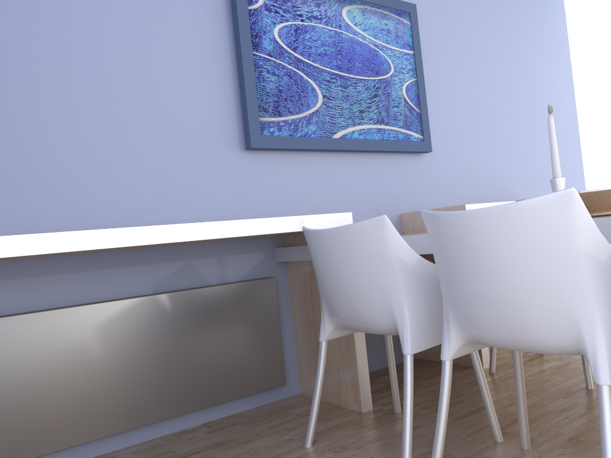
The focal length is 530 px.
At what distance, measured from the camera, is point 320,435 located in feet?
6.58

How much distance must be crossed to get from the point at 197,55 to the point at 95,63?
1.52ft

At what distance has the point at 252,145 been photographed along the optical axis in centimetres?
245

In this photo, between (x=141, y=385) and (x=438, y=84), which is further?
(x=438, y=84)

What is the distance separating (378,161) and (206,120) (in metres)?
1.06

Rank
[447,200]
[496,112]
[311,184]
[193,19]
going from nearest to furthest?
[193,19], [311,184], [447,200], [496,112]

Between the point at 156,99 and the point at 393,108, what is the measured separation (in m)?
1.37

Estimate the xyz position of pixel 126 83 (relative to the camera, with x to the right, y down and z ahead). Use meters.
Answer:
(-0.75, -0.61, 2.21)

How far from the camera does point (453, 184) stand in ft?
11.1

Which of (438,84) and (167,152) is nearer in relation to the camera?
(167,152)

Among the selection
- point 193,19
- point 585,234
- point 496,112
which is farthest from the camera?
point 496,112

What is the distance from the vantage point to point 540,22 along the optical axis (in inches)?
163

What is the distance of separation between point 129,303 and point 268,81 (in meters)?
1.22

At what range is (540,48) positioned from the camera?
4117mm

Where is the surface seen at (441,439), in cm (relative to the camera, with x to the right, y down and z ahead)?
(37, 58, 145)

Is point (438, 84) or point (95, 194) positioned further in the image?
point (438, 84)

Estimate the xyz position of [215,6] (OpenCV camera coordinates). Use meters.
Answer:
(-0.42, -1.04, 2.48)

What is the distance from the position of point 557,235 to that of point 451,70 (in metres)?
2.57

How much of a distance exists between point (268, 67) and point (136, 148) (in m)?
0.76

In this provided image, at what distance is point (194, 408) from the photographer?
2.18 metres

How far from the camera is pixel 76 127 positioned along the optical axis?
208cm

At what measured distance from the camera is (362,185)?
293 centimetres

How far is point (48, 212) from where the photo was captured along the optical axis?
2.00m
